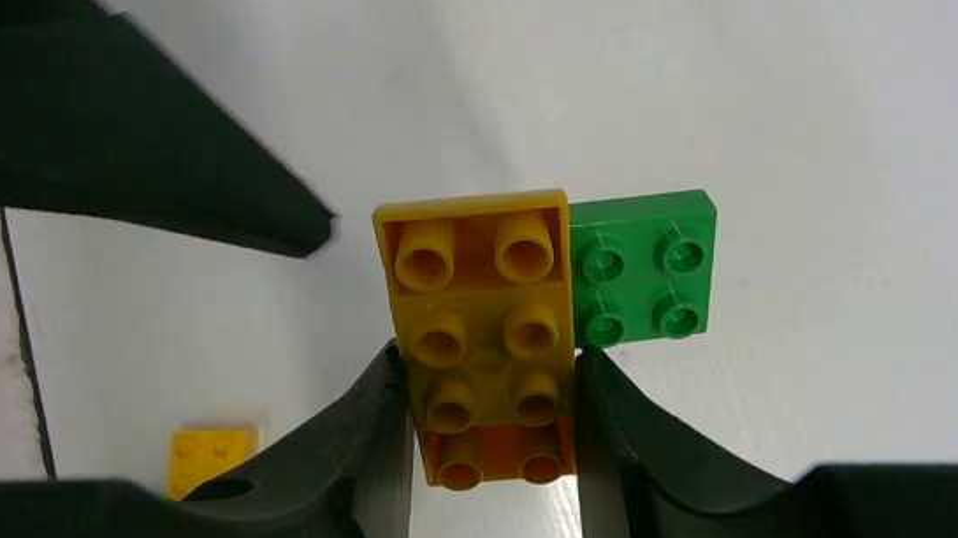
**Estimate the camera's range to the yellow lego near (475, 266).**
4.7 inches

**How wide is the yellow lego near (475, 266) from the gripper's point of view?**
1.2 inches

